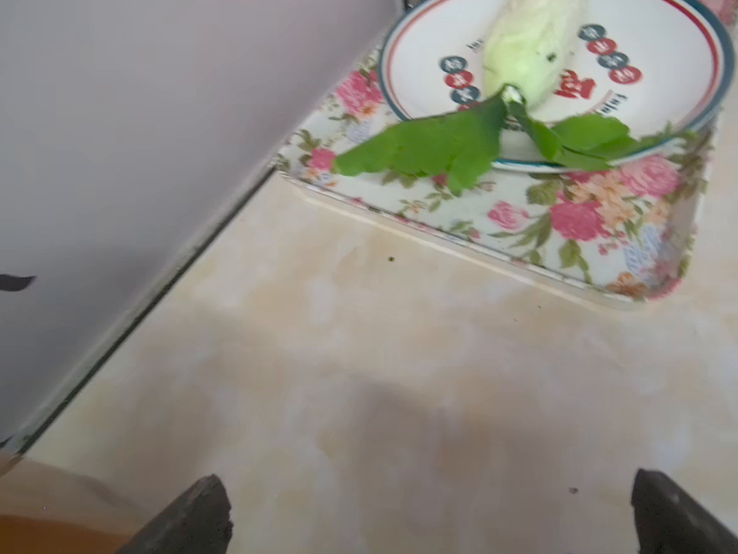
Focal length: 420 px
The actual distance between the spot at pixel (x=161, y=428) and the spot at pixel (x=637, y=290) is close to 7.9 inches.
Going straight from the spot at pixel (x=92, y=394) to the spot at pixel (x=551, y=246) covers 8.3 inches.
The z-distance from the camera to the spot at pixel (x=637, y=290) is 6.4 inches.
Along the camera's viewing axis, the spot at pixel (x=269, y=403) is 7.0 inches out.
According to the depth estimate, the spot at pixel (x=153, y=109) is 11.0 inches from the camera.
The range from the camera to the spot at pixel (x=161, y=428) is 7.2 inches.
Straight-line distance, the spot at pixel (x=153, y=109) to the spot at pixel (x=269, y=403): 7.9 inches.
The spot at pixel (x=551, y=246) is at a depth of 7.3 inches.
